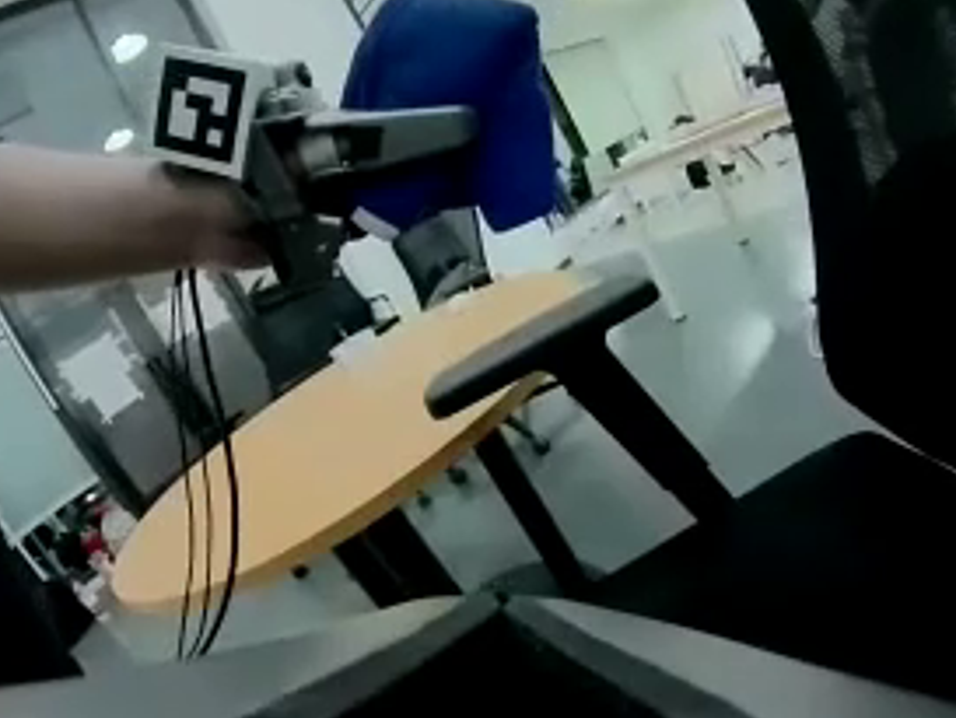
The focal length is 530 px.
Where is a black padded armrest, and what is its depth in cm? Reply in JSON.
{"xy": [572, 330], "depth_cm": 45.8}
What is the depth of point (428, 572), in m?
0.803
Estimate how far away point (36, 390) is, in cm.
293.9
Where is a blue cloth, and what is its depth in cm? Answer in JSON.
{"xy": [442, 50], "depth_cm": 27.9}
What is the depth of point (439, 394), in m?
0.466
